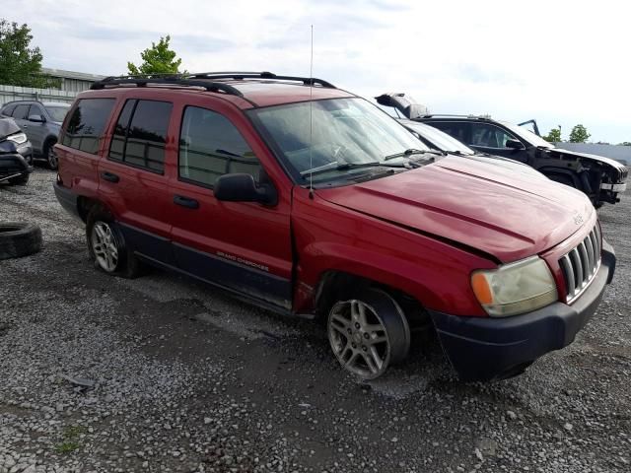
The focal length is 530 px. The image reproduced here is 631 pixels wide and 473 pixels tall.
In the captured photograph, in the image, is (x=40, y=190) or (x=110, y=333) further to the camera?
(x=40, y=190)

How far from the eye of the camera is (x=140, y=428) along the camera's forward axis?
113 inches

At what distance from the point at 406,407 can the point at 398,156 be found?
1.83 metres

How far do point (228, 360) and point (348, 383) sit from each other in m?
0.85

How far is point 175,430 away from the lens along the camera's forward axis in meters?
2.86

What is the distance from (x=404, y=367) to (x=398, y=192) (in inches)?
45.4

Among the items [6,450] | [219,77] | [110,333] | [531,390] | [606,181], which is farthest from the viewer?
[606,181]

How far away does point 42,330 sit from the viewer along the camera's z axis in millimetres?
4016

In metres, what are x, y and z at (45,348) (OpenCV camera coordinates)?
(-1.90, 0.79, 3.75)

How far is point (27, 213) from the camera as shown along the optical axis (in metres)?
7.91

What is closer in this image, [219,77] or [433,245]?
[433,245]

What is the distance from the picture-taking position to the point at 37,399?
3.12 metres

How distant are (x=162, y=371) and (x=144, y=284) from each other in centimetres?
170

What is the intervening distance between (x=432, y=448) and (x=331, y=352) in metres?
1.11

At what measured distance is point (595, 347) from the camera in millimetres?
3861

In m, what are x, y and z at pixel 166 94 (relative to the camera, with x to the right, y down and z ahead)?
(-1.21, -1.16, 4.32)

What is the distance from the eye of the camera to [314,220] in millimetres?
3250

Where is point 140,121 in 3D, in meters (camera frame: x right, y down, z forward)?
(-1.48, -0.97, 4.52)

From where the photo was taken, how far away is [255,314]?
4301 mm

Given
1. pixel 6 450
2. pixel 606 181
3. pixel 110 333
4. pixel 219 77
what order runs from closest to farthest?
pixel 6 450
pixel 110 333
pixel 219 77
pixel 606 181

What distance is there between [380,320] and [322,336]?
0.88 metres

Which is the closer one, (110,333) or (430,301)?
(430,301)

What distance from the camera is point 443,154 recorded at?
441 cm
